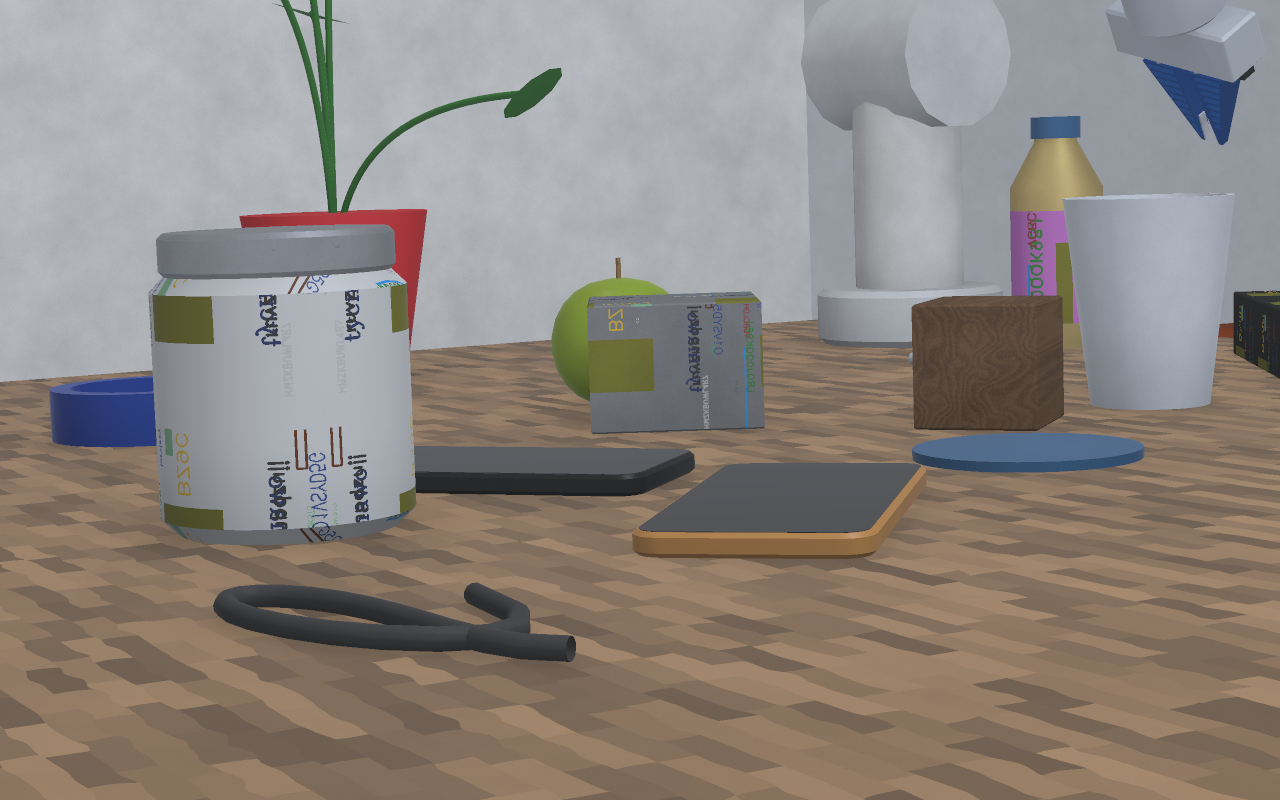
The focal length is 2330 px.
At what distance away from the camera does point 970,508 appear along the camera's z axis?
803 millimetres

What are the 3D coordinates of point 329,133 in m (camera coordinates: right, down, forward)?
(-0.178, -0.153, 1.339)

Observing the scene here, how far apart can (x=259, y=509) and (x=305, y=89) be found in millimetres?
915

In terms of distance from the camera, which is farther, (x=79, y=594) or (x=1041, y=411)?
(x=1041, y=411)

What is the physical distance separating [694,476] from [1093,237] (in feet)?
0.891

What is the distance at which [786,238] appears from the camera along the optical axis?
184.9 cm

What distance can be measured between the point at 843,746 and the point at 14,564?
1.181 ft

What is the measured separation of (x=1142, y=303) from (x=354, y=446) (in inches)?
17.28

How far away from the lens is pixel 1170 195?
1.124 m

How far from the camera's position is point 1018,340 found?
1008 millimetres

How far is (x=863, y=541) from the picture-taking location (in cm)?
71.2

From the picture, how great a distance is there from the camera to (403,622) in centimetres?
62.1

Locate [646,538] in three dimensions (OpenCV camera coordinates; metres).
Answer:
(0.002, 0.043, 0.725)

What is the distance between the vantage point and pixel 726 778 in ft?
1.535

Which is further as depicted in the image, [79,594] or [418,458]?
[418,458]

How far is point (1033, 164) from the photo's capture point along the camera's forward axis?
4.629ft

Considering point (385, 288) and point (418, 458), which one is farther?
point (418, 458)
